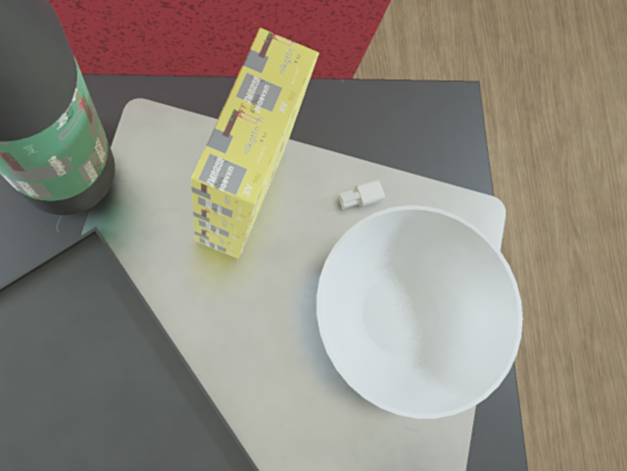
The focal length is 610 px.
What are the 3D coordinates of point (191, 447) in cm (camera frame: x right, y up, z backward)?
(-8.8, -15.3, -43.6)

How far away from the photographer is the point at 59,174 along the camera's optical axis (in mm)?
380

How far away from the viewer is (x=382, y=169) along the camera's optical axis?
1.689ft

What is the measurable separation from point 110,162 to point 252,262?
13.2cm

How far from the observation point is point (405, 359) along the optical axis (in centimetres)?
47.7

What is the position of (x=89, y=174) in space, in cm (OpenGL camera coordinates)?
(-15.4, 4.2, -41.3)

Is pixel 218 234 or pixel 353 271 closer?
pixel 218 234

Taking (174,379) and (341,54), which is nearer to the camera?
(174,379)

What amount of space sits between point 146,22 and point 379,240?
544 mm

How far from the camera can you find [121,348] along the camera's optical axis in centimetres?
44.3

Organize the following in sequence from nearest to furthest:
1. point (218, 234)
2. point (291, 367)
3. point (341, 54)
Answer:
point (218, 234) < point (291, 367) < point (341, 54)

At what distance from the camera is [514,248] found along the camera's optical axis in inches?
60.42

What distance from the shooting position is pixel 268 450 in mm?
448

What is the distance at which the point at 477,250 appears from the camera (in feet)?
1.547

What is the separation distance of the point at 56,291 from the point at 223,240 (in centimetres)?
13.2

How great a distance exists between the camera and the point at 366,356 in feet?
1.536

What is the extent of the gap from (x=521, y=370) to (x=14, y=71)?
4.598 ft

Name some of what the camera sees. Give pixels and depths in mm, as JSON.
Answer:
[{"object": "box", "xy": [249, 141], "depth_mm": 336}, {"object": "plug", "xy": [362, 194], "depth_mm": 494}, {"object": "bowl", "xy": [419, 311], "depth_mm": 488}]
